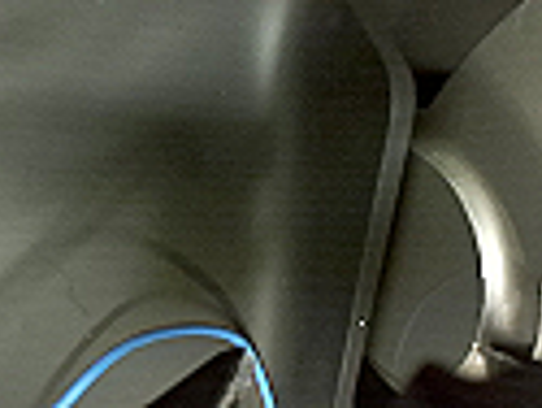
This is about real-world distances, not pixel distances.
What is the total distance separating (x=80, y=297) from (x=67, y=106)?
70 mm

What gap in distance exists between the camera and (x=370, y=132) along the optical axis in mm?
139

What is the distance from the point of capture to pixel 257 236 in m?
0.171

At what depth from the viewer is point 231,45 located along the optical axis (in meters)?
0.147

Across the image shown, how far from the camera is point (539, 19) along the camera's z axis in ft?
0.347

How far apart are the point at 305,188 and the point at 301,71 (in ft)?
0.151

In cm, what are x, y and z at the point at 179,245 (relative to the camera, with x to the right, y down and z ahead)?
(-3.7, 1.7, 16.1)

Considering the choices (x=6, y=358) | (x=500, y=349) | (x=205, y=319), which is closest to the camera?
(x=500, y=349)

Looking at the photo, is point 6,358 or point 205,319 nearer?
point 6,358

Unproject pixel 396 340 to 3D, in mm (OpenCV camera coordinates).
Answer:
(53, 58, 159)

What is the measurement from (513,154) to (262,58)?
3.76 inches

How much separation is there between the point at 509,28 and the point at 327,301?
11.9 centimetres

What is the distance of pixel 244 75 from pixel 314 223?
0.212ft

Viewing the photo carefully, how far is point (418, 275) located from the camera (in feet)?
0.474

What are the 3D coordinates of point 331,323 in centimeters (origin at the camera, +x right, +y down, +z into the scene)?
(2.7, 5.2, 16.6)

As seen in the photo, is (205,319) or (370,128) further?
(205,319)

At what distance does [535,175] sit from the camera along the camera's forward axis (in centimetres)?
10.9

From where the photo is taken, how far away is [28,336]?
0.483 ft

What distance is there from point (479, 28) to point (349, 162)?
159 millimetres

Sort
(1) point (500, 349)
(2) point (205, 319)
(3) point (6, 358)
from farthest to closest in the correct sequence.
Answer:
(2) point (205, 319)
(3) point (6, 358)
(1) point (500, 349)

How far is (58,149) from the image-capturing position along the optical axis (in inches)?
5.33

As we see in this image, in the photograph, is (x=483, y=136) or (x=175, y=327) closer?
(x=483, y=136)

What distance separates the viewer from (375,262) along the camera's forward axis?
0.150 meters
